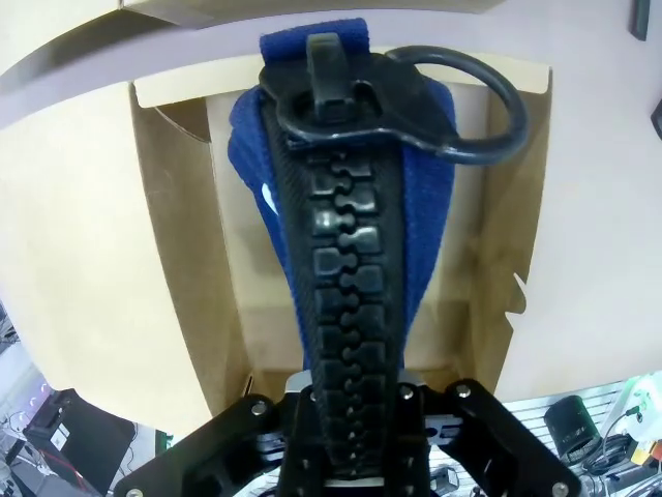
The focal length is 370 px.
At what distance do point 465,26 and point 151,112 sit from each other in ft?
0.617

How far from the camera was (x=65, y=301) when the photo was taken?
21.2cm

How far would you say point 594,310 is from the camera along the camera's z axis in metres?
0.274

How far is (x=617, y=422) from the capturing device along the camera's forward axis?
51.0cm

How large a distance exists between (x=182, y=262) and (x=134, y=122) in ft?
0.273

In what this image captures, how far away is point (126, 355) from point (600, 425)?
786 mm

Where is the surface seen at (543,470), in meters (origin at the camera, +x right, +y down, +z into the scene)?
(0.060, 0.060, 0.080)

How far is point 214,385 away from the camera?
0.233 metres

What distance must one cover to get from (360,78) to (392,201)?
0.108 feet

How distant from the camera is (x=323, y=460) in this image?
93 mm

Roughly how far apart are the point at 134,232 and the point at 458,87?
204 millimetres

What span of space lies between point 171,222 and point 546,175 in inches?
7.35

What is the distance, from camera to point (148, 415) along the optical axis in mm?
244

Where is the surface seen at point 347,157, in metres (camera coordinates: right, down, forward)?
(0.003, -0.021, 0.077)

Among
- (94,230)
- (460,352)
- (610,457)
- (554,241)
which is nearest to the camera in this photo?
(94,230)

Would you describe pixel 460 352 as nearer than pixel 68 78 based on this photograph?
No

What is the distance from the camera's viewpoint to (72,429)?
1.362 m

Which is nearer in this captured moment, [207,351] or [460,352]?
[207,351]

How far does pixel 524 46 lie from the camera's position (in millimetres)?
190

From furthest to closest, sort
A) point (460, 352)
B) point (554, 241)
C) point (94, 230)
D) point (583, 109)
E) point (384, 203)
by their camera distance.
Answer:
1. point (460, 352)
2. point (554, 241)
3. point (583, 109)
4. point (94, 230)
5. point (384, 203)

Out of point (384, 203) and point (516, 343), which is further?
point (516, 343)

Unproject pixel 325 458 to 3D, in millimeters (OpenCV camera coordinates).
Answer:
(-2, 56, 93)

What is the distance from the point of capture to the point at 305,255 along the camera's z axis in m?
0.079
